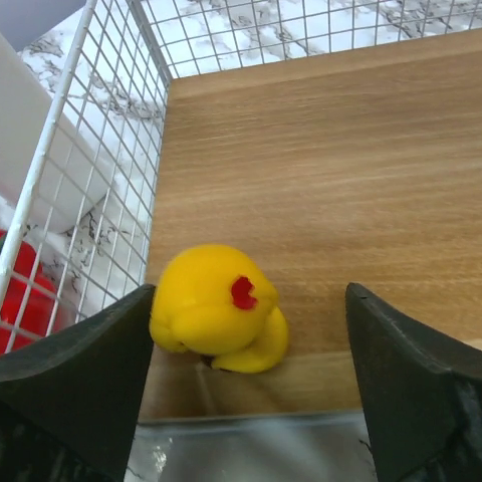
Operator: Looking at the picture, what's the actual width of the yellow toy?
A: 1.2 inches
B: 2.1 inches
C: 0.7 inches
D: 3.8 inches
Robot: A
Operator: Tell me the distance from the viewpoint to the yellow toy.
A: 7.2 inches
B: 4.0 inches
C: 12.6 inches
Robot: B
